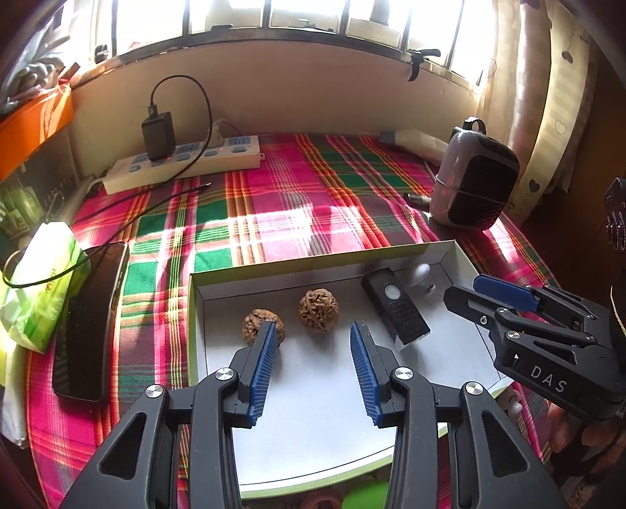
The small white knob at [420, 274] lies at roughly 19.4 cm from the camera.
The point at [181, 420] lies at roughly 6.2 cm from the camera.
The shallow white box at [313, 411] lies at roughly 13.7 cm from the camera.
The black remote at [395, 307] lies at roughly 17.0 cm from the camera.
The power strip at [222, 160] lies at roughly 29.2 cm from the camera.
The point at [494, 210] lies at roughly 24.7 cm from the camera.
